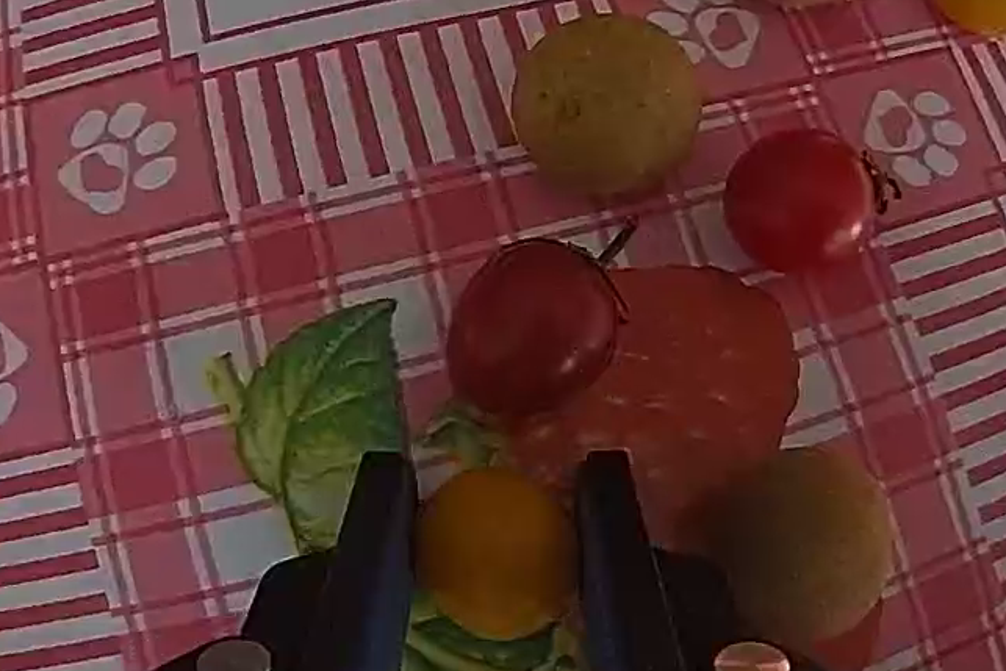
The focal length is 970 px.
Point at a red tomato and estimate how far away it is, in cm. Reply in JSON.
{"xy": [535, 324], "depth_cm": 12.2}
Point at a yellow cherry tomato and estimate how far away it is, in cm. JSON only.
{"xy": [496, 543], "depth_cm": 11.2}
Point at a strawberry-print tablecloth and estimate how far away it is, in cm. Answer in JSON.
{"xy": [332, 39], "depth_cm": 15.1}
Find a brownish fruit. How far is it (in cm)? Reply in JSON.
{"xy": [801, 543], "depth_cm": 11.3}
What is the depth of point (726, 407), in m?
0.136
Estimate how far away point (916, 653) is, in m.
0.126
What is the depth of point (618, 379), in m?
0.137
